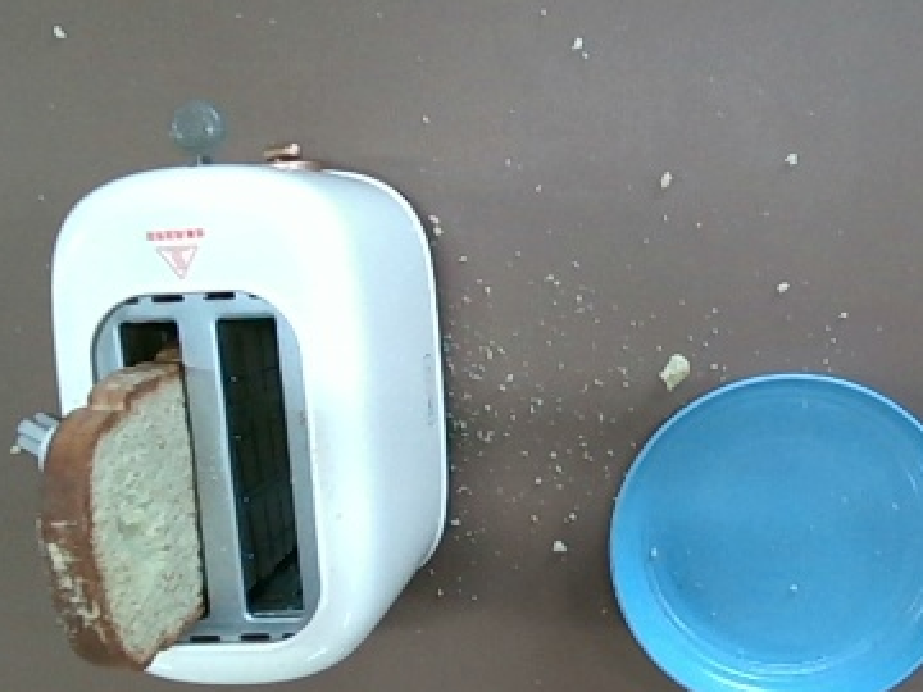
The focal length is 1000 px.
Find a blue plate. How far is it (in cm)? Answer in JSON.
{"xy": [793, 521], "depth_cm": 56.2}
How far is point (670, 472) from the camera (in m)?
0.555
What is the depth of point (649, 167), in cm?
54.2
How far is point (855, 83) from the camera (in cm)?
53.0
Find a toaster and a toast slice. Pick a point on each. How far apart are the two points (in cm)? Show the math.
Toaster: pixel (285, 270), depth ~ 39.6 cm
Toast slice: pixel (119, 534), depth ~ 35.9 cm
Gap in the image plane ~ 11.1 cm
Depth gap = 39.6 - 35.9 = 3.7 cm
Straight-line distance = sqrt(gap in the image plane**2 + depth gap**2) = sqrt(11.1**2 + 3.7**2) = 11.7 cm
